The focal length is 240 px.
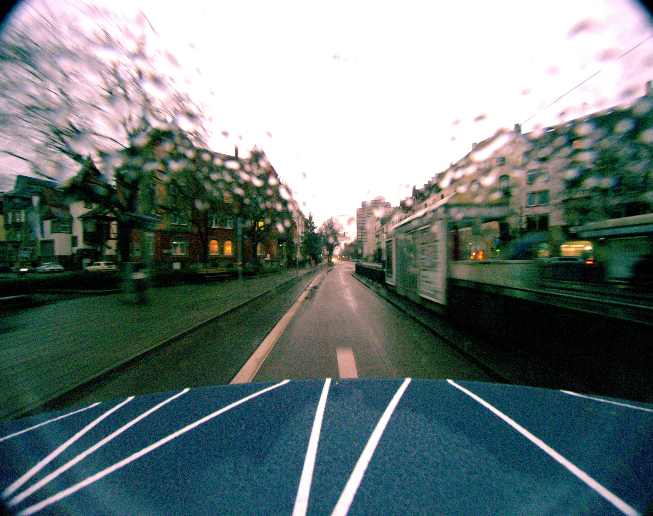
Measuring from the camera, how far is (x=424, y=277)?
238 inches

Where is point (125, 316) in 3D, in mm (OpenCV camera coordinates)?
(-5576, 1624, 6589)

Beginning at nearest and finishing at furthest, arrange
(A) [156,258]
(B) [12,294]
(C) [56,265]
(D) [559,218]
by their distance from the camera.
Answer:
(B) [12,294]
(A) [156,258]
(D) [559,218]
(C) [56,265]

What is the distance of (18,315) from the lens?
21.2 feet

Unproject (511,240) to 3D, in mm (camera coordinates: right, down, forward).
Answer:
(27879, -2515, 35314)

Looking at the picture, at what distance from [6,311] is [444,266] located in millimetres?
11083

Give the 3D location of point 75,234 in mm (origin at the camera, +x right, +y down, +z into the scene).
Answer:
(-43152, -3975, 41155)

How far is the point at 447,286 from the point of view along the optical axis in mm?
5037

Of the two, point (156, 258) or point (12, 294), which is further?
point (156, 258)

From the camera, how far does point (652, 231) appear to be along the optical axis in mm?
7819

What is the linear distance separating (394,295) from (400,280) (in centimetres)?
139

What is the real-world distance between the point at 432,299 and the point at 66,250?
58.2 m

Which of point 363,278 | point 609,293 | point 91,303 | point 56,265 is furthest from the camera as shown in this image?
point 56,265

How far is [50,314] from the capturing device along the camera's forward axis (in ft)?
21.6

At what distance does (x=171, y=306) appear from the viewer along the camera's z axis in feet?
26.4

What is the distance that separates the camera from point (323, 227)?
2787 inches

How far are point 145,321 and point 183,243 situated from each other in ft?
97.4

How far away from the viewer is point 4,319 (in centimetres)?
608

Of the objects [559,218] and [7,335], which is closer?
[7,335]

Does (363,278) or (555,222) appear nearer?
(363,278)

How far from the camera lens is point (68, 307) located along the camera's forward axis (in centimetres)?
760

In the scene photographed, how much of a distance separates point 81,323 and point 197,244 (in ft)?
97.0

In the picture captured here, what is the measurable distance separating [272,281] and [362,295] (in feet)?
28.5
